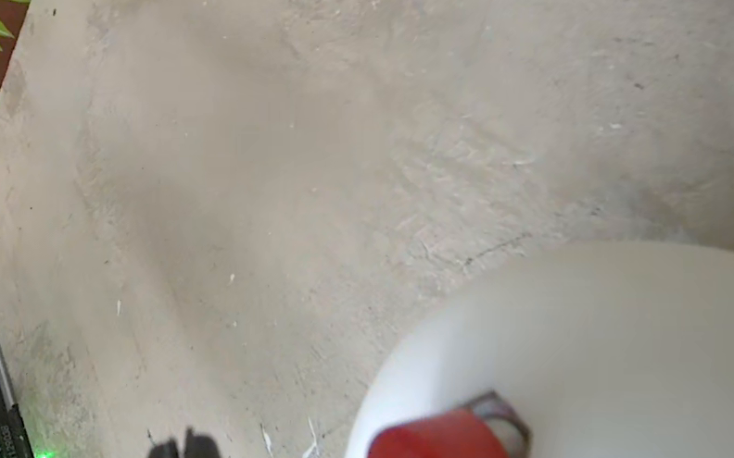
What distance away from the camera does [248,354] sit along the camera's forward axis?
29.9cm

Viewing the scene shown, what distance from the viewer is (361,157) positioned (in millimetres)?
266

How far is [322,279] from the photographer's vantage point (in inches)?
10.83

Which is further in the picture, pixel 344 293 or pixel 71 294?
pixel 71 294

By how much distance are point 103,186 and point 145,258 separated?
6.8 centimetres

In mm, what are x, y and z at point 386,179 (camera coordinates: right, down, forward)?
(6, -19, 259)

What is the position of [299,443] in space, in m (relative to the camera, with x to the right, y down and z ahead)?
(-0.031, 0.082, 0.280)

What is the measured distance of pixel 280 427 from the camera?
0.286 m

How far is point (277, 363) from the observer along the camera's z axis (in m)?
0.288

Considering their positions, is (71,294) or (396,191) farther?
(71,294)

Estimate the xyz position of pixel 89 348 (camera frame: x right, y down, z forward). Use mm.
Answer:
(-176, 74, 383)

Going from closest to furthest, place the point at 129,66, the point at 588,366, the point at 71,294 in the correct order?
the point at 588,366 → the point at 129,66 → the point at 71,294

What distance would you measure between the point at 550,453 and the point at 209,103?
0.256m

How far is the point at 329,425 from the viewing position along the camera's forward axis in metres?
0.270

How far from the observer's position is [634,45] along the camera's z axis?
0.696ft

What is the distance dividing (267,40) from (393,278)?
0.410ft

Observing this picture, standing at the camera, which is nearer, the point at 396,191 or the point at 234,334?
the point at 396,191

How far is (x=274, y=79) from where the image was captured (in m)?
0.296

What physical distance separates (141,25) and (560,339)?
0.330 meters

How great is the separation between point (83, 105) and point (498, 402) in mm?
378

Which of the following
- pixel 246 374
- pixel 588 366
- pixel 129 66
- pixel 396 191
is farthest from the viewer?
pixel 129 66

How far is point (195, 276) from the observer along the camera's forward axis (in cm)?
32.4

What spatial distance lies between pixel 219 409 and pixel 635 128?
20.7 cm
